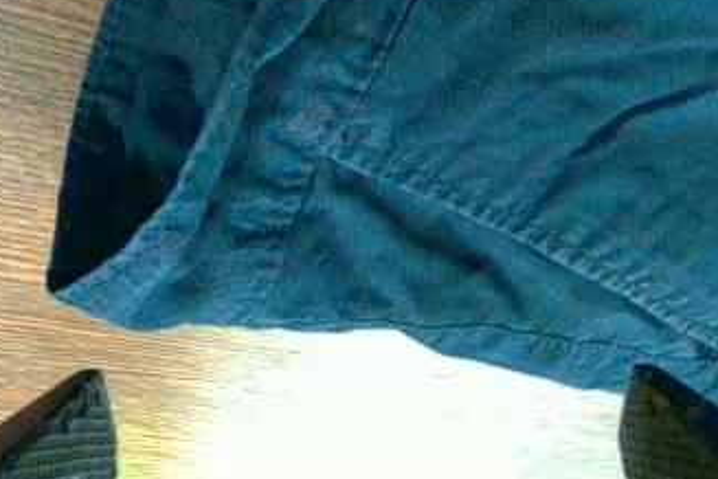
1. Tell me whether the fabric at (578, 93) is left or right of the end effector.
Easy: right.
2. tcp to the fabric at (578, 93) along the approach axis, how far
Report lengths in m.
About 0.07 m.
